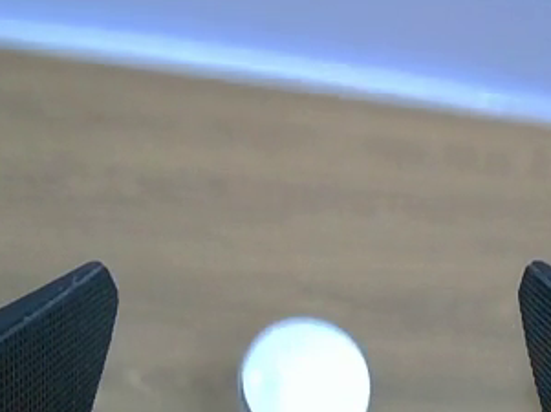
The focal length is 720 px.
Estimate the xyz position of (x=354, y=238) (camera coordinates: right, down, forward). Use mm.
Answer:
(68, 28, 613)

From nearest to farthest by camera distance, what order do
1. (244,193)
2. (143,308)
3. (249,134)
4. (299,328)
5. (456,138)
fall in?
1. (299,328)
2. (143,308)
3. (244,193)
4. (249,134)
5. (456,138)

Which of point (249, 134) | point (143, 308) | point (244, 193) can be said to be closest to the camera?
point (143, 308)

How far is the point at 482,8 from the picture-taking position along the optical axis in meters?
0.66

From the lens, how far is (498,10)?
2.183 feet

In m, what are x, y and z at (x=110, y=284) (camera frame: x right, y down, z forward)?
(-0.035, 0.017, 0.156)

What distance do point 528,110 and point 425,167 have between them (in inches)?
6.31

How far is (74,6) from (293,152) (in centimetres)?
24.9

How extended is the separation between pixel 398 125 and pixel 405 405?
0.949 feet

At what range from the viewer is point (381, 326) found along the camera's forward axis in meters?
0.56

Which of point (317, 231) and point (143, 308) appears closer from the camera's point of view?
point (143, 308)

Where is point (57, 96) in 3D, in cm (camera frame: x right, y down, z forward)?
(-19.3, -9.8, 65.7)

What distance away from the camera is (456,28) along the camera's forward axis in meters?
0.69

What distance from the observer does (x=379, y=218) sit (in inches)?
24.79

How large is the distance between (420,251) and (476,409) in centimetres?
14.3

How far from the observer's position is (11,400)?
0.11 meters

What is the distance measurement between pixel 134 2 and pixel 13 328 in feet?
2.01

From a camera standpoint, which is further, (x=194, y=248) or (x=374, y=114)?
(x=374, y=114)

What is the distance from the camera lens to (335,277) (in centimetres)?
58.7

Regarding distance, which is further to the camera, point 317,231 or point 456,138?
point 456,138

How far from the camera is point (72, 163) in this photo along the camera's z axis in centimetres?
61.4

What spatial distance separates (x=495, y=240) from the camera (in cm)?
63.7

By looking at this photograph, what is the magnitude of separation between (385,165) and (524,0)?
205 millimetres
